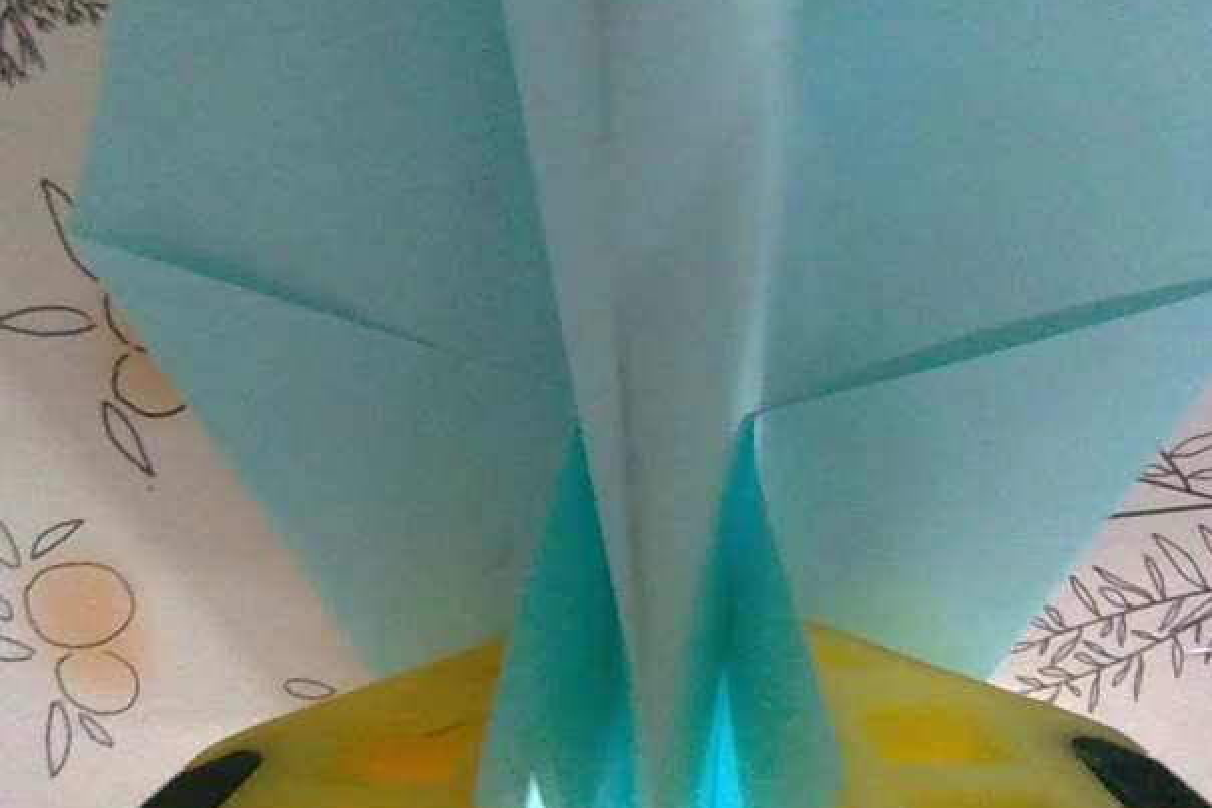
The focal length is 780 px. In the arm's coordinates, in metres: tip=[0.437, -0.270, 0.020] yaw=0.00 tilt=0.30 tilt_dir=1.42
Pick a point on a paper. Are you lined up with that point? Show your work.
Paper: pixel (324, 227)
Spot straight below the gripper: (663, 660)
Gap right in the picture ≈ -0.036 m
Gap up in the picture ≈ 0.051 m
Picture right, in the arm's axes = (cos(yaw), sin(yaw)) = (cos(0.00), sin(0.00)) = (1.000, 0.000)
Picture up, in the arm's axes = (-sin(yaw), cos(yaw)) = (0.000, 1.000)
Move = gap right × picture right + gap up × picture up = -0.036 × (1.000, 0.000) + 0.051 × (0.000, 1.000) = (-0.036, 0.051) m
New position = tip + move = (0.437, -0.270) + (-0.036, 0.051) = (0.401, -0.219) m
Length of the move = √((-0.036)² + 0.051²) = 0.062 m
Lined up (within 0.02 m)? 0.062 ≥ 0.02, so no
